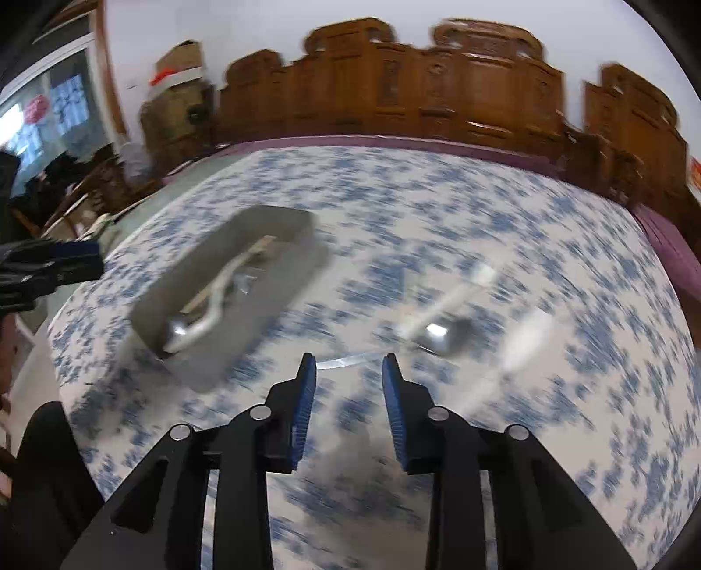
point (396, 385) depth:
4 inches
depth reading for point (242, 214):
12 inches
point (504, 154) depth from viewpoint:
34 inches
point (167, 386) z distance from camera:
8 inches
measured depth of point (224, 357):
8 inches
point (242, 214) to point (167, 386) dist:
9 inches
